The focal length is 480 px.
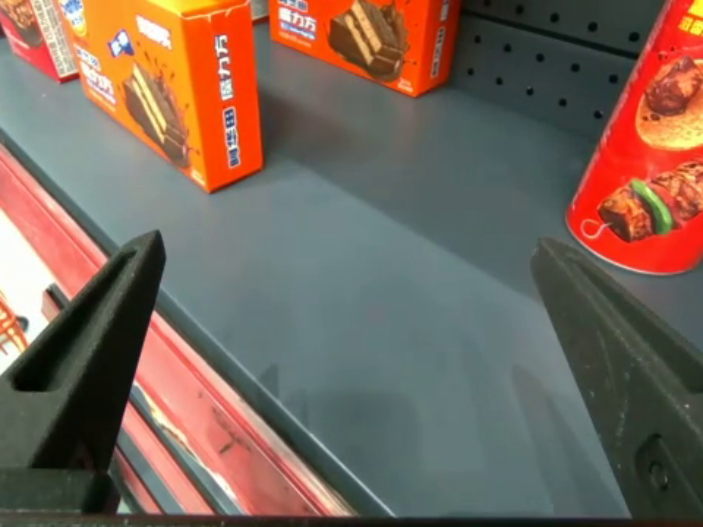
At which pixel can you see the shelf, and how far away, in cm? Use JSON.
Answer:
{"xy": [334, 264], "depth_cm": 24.7}

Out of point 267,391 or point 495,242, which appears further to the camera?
point 495,242

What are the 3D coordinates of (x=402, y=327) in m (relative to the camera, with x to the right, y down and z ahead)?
(0.023, 0.030, 0.223)

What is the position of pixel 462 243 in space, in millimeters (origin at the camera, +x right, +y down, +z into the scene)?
(60, -10, 262)

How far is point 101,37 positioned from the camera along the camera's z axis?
287mm

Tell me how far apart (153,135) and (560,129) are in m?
0.278

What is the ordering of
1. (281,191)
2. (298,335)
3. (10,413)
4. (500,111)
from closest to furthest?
(10,413) < (298,335) < (281,191) < (500,111)

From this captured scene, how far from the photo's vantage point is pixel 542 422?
19.4cm

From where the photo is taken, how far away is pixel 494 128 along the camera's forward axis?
34.2cm

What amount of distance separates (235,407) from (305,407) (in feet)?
0.093

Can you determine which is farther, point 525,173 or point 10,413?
point 525,173

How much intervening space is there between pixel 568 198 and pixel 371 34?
20.7 cm

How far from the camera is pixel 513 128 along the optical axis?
34.2 cm

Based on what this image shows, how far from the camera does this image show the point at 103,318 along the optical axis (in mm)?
86

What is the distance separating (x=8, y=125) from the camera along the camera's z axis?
32.2cm

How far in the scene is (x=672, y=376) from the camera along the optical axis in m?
0.083

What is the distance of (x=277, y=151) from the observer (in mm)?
313

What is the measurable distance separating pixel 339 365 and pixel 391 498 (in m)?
0.058
